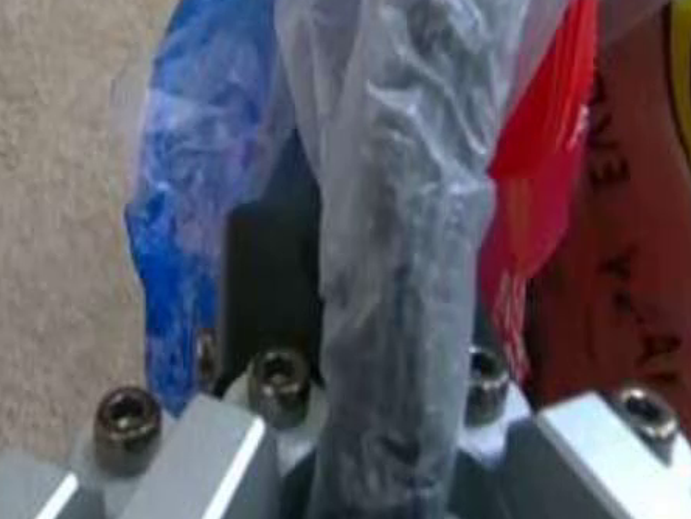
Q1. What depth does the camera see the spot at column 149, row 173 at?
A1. Approx. 16.1 centimetres.

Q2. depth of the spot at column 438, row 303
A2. Approx. 9.5 centimetres.

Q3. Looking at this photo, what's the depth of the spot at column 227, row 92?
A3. Approx. 15.6 centimetres.

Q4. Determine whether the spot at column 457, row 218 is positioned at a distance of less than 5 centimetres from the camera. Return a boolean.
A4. False

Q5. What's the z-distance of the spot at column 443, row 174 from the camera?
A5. Approx. 9.5 centimetres.

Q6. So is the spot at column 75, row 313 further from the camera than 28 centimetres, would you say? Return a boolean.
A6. True

